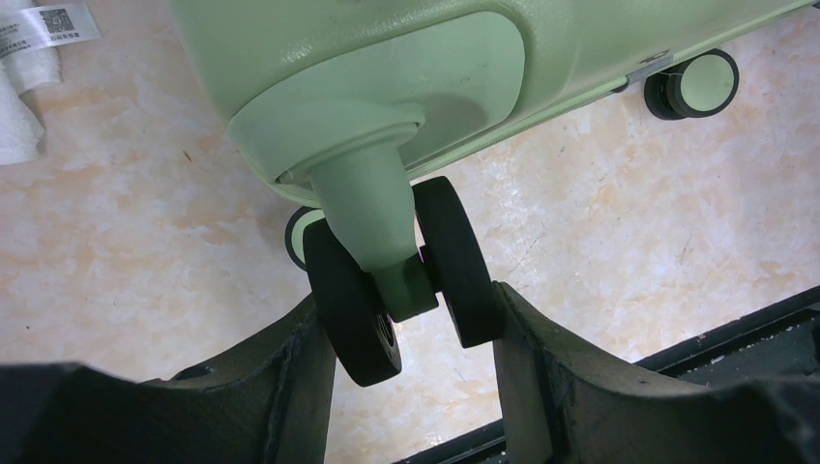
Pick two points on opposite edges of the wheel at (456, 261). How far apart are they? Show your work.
Physical size ≈ 1.4 cm
Endpoints: (432, 271), (480, 252)
Size in the image = √((480 − 432)² + (271 − 252)²) = 52 px
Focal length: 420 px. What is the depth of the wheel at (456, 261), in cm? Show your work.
Depth = focal length × physical size ÷ size in the image = 420 × 1.4 ÷ 52 = 11.3 cm
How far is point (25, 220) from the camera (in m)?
0.306
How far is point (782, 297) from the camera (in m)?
0.451
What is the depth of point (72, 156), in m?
0.306
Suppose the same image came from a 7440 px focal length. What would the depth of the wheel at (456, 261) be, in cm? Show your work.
Depth = focal length × physical size ÷ size in the image = 7440 × 1.4 ÷ 52 = 200.3 cm
